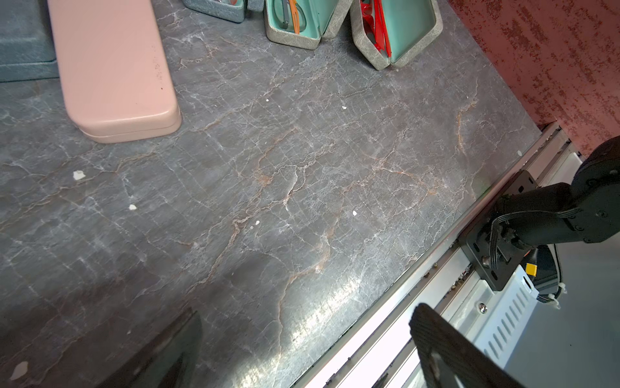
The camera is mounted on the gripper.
Operator here: in the gripper camera, should I jog up or down to aim at the pink case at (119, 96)?
up
Quick check: fingertips to the pink case, along the approach axis, how far? Give it in cm. Leave out the unit.
11.2
Lateral offset, tool tip to the pink case? Give it in cm. Leave out the unit. Count left as positive.
14.0
